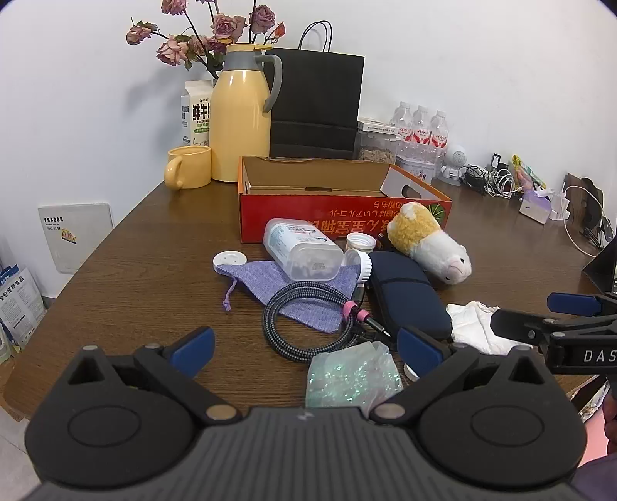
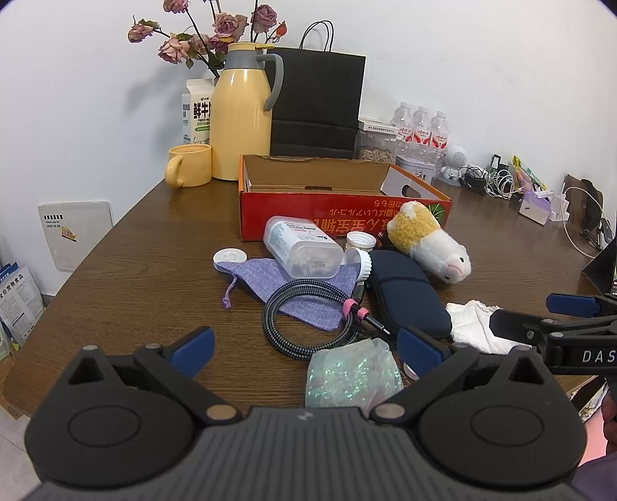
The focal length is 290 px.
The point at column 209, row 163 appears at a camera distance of 57.0 cm.
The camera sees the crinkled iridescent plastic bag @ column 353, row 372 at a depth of 16.1 cm.
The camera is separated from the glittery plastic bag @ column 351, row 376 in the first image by 16.3 cm.
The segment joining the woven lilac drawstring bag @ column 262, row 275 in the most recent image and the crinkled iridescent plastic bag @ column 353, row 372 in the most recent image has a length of 16.3 cm.
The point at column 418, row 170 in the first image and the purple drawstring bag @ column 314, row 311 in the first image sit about 62.7 cm from each other.
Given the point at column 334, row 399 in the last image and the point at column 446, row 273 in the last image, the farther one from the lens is the point at column 446, row 273 in the last image.
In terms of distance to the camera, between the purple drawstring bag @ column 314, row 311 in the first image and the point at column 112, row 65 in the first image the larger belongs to the point at column 112, row 65 in the first image.
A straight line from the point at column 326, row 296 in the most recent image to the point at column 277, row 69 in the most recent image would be 46.3 cm long.
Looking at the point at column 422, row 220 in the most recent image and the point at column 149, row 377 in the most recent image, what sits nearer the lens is the point at column 149, row 377 in the most recent image.
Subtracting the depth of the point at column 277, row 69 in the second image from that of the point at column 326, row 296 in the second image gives -20.0 cm.
